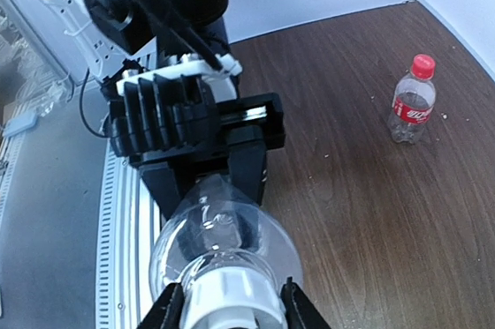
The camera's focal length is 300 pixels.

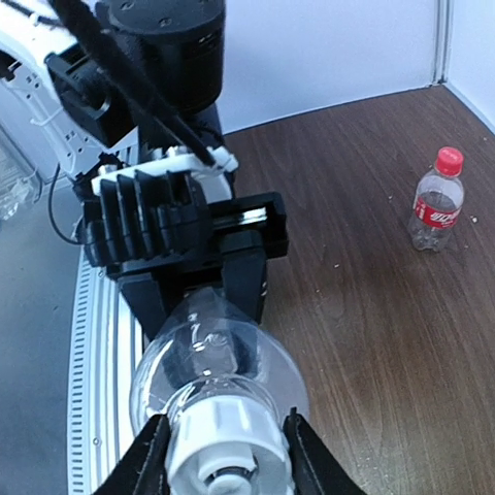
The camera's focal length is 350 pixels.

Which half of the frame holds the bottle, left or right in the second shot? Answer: right
